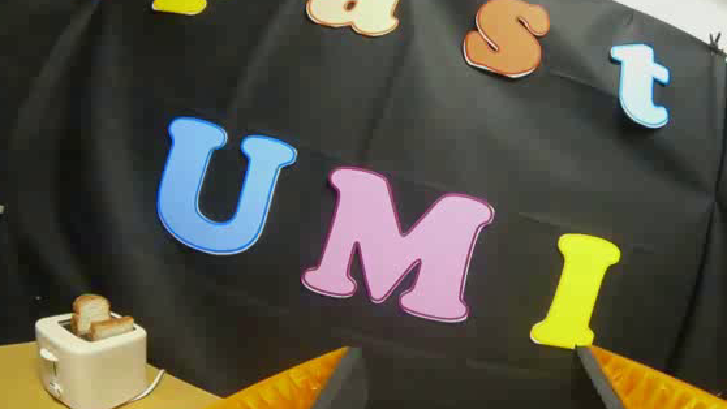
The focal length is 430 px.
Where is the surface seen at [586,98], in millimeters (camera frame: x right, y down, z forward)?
(520, -291, 882)

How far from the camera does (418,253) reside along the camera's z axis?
863 millimetres

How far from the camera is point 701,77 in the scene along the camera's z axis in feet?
2.855

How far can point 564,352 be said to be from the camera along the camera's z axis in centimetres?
81.2

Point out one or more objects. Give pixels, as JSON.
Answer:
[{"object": "toaster", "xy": [91, 362]}]

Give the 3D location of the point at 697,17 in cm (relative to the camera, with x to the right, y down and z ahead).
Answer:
(107.4, -72.9, 96.8)

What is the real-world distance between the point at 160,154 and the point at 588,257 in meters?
1.017

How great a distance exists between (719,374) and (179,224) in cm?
127.6

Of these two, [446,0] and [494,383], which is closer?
[494,383]

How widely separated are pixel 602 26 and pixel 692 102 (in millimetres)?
350

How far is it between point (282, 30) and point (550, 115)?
686 millimetres

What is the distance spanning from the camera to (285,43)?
94.8 centimetres

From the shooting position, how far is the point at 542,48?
2.979 ft

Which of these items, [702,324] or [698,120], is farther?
[698,120]

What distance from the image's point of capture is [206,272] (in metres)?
0.896

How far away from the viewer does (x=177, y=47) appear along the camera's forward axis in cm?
97.3

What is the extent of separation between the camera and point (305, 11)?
0.959 metres
